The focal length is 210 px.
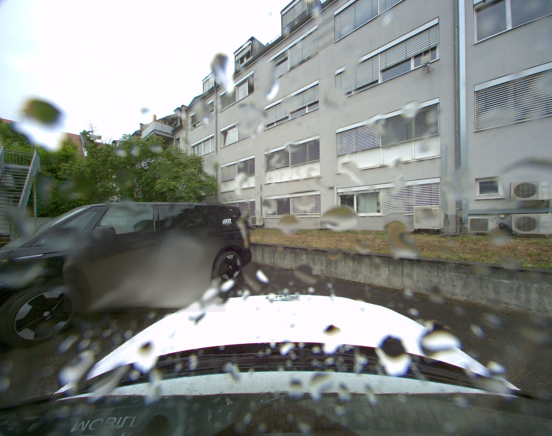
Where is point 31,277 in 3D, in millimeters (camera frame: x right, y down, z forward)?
(-3157, 764, 2629)

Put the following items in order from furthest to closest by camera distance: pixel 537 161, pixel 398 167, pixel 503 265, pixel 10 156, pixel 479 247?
pixel 10 156
pixel 398 167
pixel 537 161
pixel 479 247
pixel 503 265

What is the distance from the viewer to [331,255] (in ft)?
16.6

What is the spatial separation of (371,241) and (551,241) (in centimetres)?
413

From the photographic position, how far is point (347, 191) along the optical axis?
34.4 ft

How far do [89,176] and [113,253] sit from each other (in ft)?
42.6

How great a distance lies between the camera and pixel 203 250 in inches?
170

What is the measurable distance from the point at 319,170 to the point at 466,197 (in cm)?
642

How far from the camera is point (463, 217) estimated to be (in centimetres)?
749

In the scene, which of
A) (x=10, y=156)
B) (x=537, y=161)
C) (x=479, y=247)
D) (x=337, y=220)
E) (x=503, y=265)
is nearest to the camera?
(x=503, y=265)

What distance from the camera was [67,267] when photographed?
2843mm

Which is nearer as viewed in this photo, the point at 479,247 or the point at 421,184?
the point at 479,247

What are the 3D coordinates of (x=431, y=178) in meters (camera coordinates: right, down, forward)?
(6.01, -1.48, 8.18)

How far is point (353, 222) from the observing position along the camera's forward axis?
33.5ft

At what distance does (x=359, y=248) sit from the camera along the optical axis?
5.18 metres

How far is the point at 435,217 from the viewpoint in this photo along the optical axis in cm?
774

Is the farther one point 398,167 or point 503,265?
point 398,167

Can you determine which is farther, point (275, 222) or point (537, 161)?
point (275, 222)

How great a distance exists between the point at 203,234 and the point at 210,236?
0.17 metres

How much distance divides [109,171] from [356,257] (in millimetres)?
17008

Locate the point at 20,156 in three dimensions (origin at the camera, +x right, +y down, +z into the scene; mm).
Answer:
(-17040, -3894, 13546)

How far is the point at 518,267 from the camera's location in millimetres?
3053

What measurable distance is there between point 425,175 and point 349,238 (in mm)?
4337
